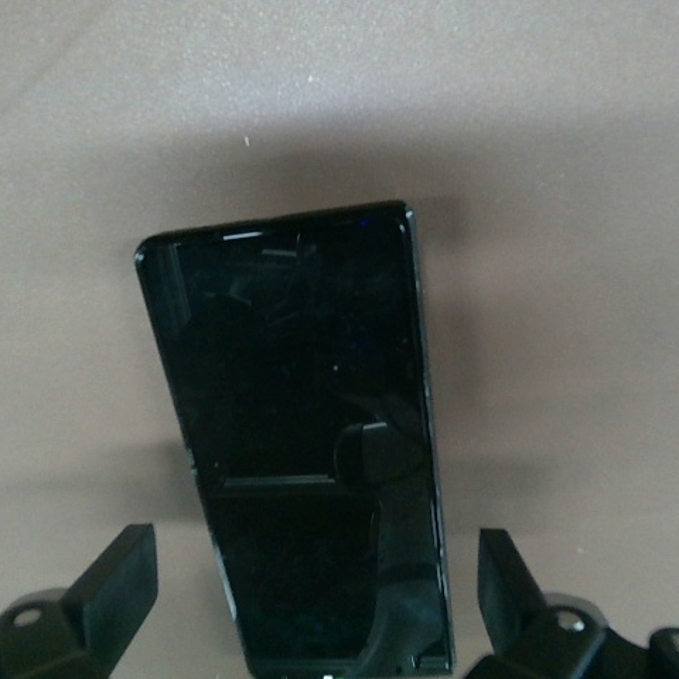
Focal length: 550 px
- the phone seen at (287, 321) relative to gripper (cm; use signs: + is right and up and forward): [-0.7, 6.7, -2.0]
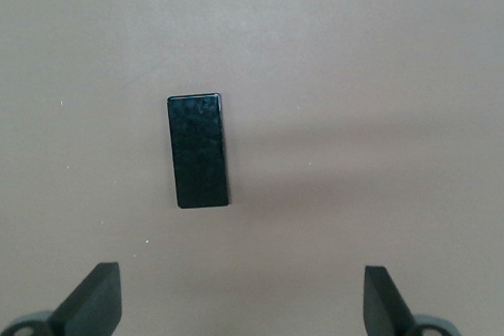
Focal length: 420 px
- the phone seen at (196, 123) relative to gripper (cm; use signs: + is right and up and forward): [-9.1, 1.4, 40.8]
